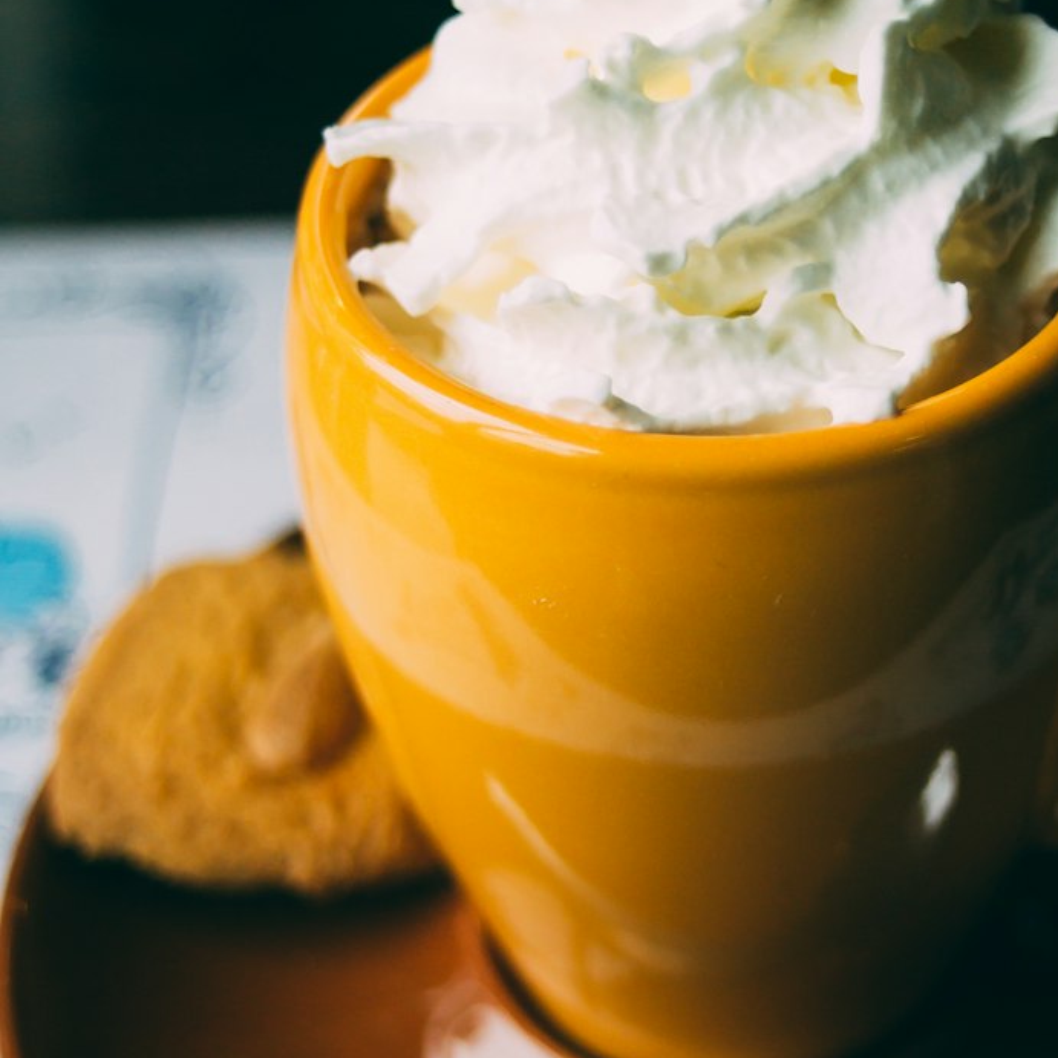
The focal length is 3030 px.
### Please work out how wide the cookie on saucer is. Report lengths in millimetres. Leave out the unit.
43

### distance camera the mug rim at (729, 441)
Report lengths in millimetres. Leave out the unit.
273

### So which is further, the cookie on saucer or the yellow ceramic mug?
cookie on saucer

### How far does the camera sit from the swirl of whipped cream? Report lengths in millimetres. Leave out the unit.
293

